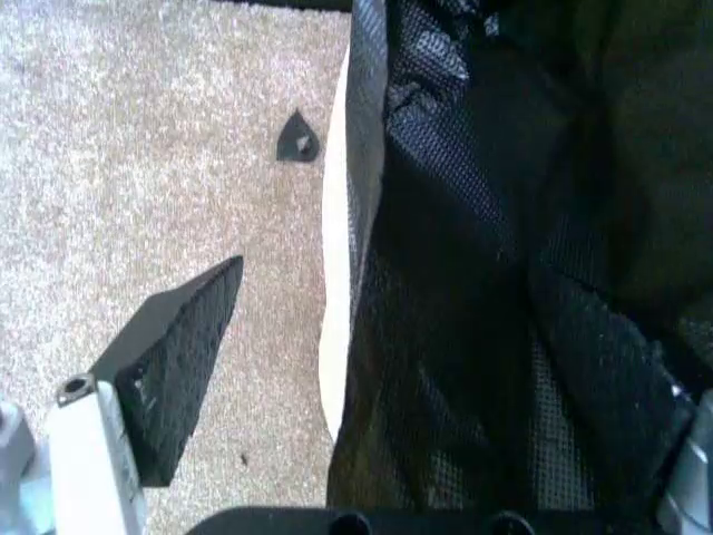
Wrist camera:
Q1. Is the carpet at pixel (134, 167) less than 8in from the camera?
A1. nope

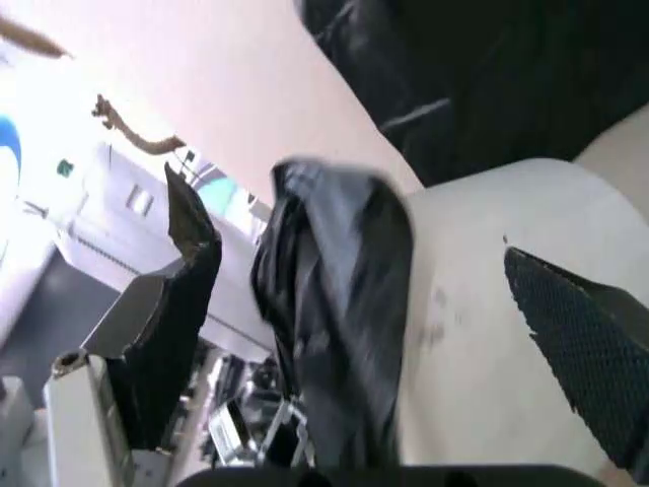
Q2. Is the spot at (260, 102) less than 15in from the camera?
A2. nope

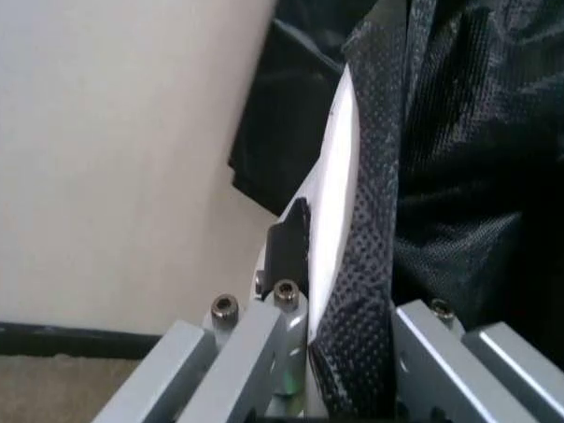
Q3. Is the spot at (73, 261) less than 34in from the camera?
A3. yep

